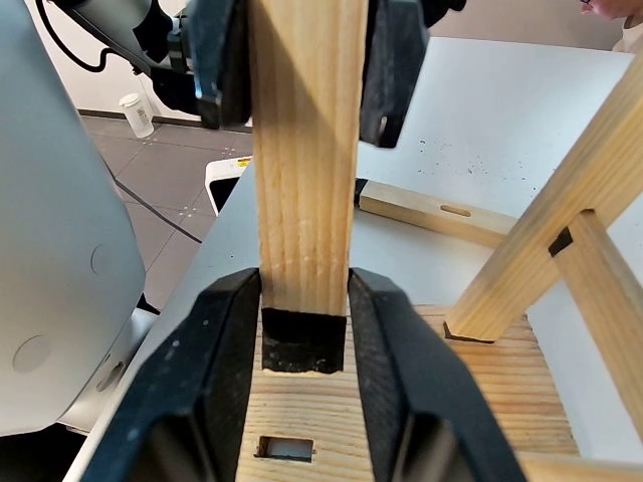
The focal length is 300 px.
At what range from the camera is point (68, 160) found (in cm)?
17.3

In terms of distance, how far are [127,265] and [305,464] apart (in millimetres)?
187

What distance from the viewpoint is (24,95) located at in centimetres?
14.4

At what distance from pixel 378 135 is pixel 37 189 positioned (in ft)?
0.581

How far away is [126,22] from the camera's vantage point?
260mm

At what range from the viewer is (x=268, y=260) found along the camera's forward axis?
0.094m

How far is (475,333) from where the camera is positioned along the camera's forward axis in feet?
0.727

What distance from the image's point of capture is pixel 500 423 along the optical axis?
0.639 feet

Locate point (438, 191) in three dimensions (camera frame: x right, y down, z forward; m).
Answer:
(0.143, -0.078, 0.357)

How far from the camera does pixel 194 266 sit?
312 mm

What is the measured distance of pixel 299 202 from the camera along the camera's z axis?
0.085 metres

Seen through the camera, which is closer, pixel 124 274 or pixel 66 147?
pixel 66 147

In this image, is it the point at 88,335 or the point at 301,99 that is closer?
the point at 301,99

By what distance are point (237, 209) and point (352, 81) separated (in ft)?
0.990

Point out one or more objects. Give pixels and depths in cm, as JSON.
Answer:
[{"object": "slotted wooden bar", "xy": [453, 210], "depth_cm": 32.0}]

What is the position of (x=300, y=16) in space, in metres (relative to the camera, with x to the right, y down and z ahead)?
(-0.003, -0.053, 0.067)

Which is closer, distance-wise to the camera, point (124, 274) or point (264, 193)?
point (264, 193)
